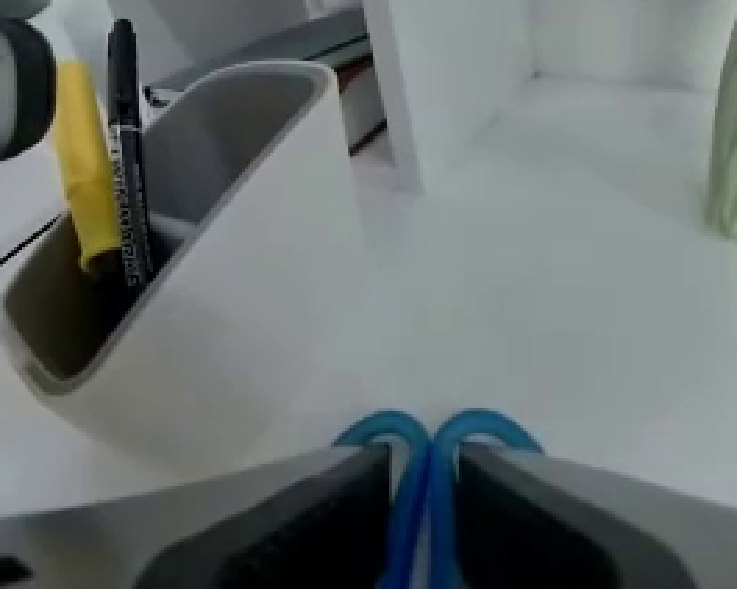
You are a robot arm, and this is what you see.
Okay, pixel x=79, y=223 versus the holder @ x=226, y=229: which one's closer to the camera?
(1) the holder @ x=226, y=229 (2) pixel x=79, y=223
(1)
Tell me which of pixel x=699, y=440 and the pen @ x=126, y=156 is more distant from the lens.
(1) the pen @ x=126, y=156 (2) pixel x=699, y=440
(1)
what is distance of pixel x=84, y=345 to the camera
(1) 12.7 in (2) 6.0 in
(2)
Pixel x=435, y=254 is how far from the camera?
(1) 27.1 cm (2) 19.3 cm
(2)
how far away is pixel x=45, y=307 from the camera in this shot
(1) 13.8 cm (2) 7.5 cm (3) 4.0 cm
(1)
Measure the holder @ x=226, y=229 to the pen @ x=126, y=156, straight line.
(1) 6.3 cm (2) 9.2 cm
(1)
